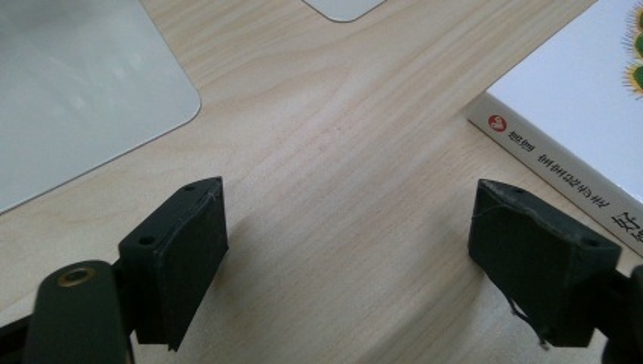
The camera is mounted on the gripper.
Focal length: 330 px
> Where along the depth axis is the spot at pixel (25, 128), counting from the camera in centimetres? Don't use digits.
Twelve centimetres.
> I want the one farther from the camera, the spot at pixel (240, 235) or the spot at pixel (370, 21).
The spot at pixel (370, 21).
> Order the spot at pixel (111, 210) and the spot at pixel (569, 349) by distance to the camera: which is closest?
The spot at pixel (569, 349).
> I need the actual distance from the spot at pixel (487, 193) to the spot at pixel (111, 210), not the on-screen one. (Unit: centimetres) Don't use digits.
Eleven centimetres.
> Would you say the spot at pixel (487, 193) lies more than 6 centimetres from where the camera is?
Yes.
